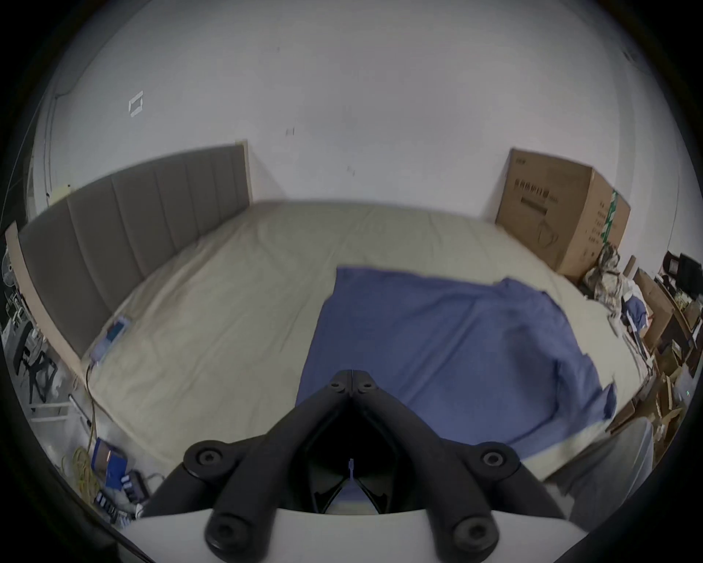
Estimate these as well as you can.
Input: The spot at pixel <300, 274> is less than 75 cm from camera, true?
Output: yep
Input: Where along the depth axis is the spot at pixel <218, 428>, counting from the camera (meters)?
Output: 0.188
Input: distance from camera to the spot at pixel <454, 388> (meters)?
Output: 0.258
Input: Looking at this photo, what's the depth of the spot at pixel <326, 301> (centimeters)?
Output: 40.5
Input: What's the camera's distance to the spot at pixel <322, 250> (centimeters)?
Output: 57.8
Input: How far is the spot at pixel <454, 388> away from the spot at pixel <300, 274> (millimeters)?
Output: 393
